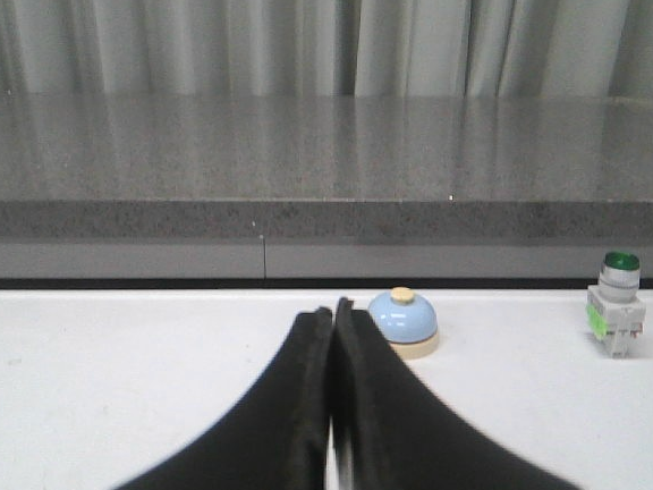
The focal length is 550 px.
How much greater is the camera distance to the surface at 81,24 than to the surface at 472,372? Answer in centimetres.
62.7 centimetres.

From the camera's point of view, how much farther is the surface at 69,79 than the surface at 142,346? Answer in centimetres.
63.1 centimetres.

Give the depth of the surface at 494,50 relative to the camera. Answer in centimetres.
105.7 centimetres.

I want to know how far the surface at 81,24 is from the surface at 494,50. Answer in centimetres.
79.7 centimetres.

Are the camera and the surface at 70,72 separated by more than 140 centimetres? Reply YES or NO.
NO.

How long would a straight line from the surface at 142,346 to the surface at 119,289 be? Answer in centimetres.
12.7 centimetres.

